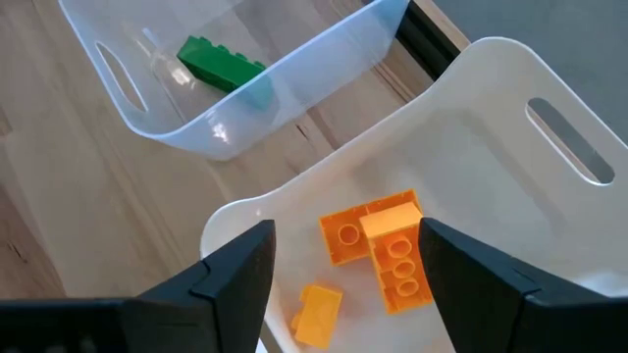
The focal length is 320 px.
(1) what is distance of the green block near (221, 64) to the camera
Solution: 22.6 centimetres
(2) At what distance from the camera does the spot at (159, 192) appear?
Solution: 24.5 centimetres
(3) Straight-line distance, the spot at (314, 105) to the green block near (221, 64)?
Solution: 7.4 centimetres
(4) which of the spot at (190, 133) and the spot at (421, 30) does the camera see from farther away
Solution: The spot at (421, 30)
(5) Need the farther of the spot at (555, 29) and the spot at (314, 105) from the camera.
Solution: The spot at (555, 29)
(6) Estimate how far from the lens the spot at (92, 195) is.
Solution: 24.8 centimetres
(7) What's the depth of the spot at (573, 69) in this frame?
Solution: 92.3 centimetres
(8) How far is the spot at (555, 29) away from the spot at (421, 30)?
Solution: 100.0 centimetres
